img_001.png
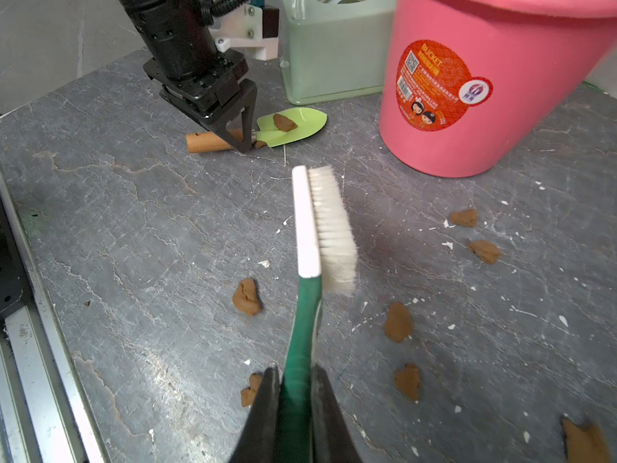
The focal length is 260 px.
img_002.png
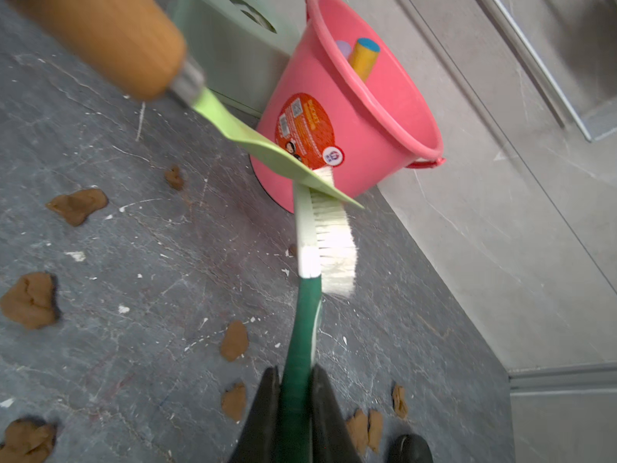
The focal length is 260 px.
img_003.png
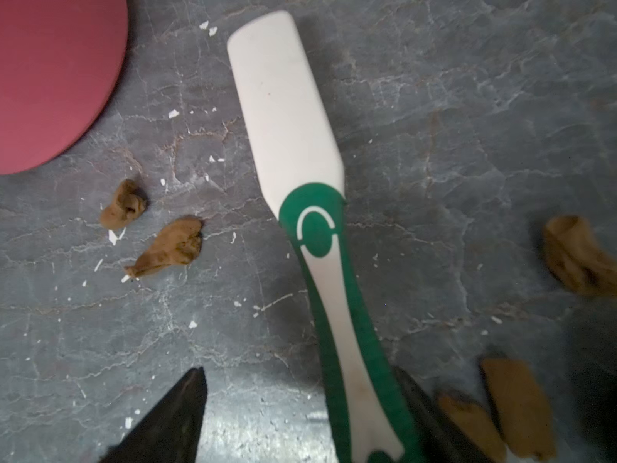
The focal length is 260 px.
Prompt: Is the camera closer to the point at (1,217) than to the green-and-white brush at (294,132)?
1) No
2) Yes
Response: 1

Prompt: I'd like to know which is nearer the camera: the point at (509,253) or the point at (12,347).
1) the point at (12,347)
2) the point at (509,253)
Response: 2

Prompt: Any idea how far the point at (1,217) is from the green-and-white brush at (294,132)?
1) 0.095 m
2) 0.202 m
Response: 2

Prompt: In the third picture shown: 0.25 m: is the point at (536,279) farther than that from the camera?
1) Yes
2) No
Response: 2

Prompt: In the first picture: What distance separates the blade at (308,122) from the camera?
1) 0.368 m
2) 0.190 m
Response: 1

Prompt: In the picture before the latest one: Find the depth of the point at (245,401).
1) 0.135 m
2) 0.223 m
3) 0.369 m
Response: 2

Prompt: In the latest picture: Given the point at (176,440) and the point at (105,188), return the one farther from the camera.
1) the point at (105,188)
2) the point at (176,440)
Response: 1

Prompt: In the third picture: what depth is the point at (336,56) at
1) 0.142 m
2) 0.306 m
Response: 1

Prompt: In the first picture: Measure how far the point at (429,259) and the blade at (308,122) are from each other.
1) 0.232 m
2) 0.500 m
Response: 1

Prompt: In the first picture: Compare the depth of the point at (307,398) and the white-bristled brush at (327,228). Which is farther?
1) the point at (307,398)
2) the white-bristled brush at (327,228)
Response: 2

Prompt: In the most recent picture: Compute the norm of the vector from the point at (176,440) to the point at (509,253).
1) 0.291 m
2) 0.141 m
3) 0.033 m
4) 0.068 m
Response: 2

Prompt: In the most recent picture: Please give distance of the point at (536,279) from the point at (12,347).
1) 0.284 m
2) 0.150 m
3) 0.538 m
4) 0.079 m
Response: 1

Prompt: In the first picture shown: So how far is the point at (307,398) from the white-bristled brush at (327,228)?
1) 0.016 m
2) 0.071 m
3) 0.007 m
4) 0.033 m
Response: 2

